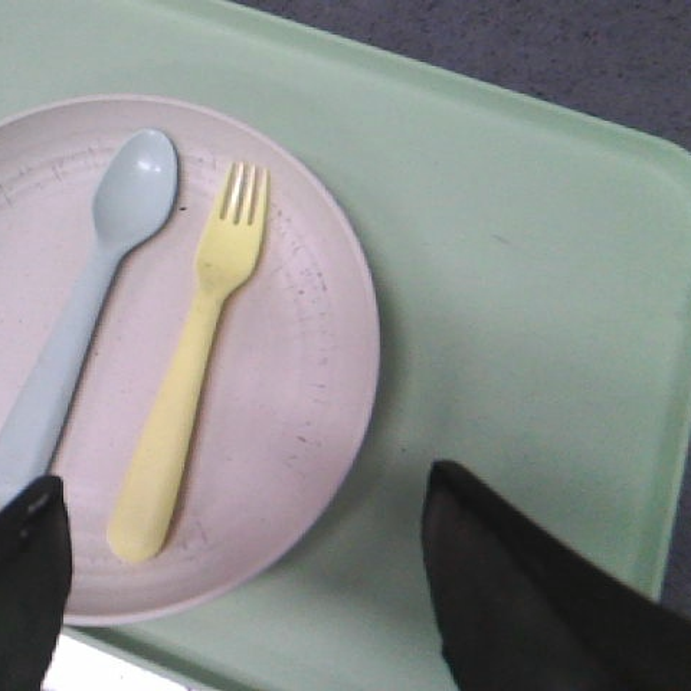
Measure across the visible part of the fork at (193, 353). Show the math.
True size ~ 15.9 cm
Edge pixels: (126, 559), (255, 168)
Size in pixels = sqrt((255 - 126)**2 + (559 - 168)**2) = 412 px
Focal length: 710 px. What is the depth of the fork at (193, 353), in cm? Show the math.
Depth = focal length * true size / size in pixels = 710 * 15.9 / 412 = 27.4 cm
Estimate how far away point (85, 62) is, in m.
0.320
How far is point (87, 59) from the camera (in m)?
0.320
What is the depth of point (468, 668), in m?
0.098
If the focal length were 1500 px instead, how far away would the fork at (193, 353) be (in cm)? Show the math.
Depth = focal length * true size / size in pixels = 1500 * 15.9 / 412 = 57.9 cm
